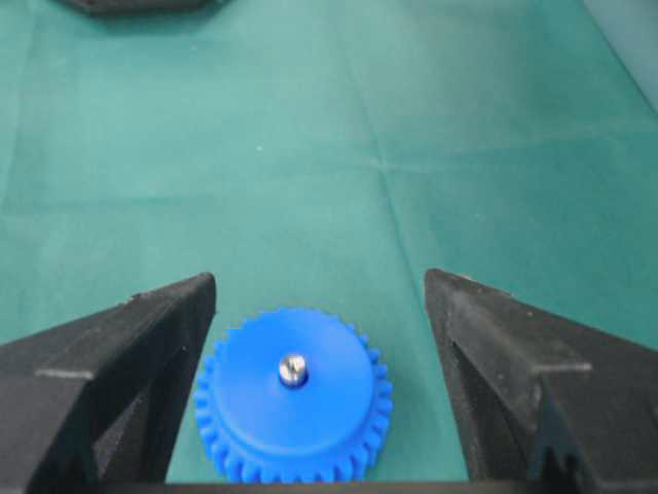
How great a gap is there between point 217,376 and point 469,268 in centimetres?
15.8

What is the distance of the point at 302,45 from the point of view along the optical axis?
1.589ft

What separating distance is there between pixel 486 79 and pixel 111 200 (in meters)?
0.266

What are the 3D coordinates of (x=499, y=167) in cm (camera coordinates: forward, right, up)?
(42.0, 11.0, 5.6)

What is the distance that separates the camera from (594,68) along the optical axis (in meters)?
0.480

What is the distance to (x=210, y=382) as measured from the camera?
11.96 inches

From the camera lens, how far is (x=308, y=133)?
43.2cm

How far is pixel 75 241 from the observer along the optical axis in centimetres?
37.8

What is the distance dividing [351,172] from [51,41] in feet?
0.803

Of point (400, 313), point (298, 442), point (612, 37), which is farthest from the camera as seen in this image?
point (612, 37)

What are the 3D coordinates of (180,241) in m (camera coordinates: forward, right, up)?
(0.380, -0.082, 0.009)

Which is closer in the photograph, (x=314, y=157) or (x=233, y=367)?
(x=233, y=367)

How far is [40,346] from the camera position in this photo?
0.095m

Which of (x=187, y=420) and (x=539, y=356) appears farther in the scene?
(x=187, y=420)

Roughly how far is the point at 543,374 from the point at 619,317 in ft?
0.992

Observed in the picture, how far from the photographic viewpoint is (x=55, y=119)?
1.420ft

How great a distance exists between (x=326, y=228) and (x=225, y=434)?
141 millimetres

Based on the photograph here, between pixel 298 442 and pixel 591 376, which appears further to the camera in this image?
pixel 298 442

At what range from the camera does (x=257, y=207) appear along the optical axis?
396 mm

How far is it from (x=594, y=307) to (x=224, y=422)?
0.209 metres

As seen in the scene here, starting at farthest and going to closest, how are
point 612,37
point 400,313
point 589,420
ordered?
point 612,37
point 400,313
point 589,420

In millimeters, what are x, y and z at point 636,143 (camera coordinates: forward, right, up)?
(437, 204, 74)

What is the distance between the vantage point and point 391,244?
38.3 centimetres
